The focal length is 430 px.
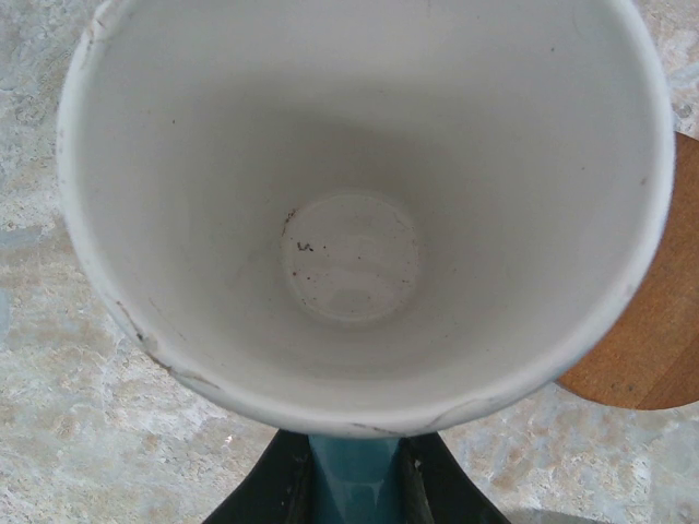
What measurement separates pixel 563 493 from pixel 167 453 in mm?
153

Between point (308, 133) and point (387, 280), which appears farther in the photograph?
point (387, 280)

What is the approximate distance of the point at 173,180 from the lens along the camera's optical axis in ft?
0.276

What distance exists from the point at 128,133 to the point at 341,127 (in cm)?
6.2

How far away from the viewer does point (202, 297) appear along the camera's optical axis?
3.15 inches

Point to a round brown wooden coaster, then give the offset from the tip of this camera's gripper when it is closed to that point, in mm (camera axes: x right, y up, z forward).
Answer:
(650, 340), offset (111, 5, 62)

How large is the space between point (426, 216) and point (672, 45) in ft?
0.473

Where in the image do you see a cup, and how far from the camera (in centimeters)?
(350, 218), 15.8 centimeters

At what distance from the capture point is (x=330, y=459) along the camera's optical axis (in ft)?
0.243

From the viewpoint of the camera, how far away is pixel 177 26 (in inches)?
2.87

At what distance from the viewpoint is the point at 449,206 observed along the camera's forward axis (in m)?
0.123

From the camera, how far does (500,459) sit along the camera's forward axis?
0.539 feet

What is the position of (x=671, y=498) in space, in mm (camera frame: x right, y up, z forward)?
(124, -90, 163)

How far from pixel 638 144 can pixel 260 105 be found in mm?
76

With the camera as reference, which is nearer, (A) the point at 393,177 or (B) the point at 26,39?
(A) the point at 393,177

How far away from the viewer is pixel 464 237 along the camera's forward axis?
0.380 feet

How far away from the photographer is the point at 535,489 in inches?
6.43

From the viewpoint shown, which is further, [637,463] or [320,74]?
[637,463]

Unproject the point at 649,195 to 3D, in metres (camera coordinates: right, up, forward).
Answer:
(0.041, 0.009, 0.058)
